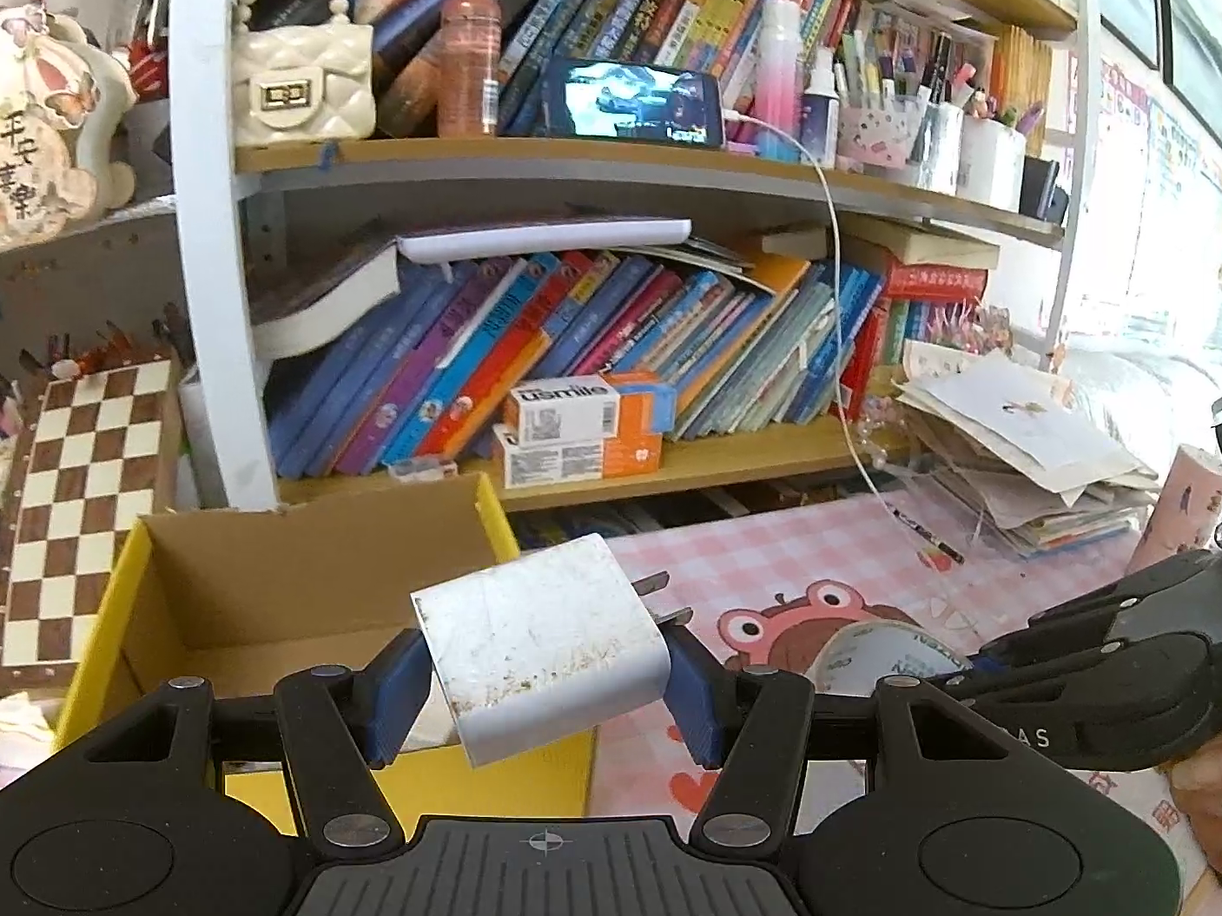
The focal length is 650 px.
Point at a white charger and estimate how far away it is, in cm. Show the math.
Pixel: (539, 645)
Edges: (438, 683), (648, 611)
Apparent size = √((648 - 438)² + (683 - 611)²) = 222 px
Physical size ≈ 4.8 cm
Depth = focal length · physical size / apparent size = 650 · 4.8 / 222 = 14.1 cm
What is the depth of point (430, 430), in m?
0.567
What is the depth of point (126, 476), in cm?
40.3
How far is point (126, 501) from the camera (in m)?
0.393
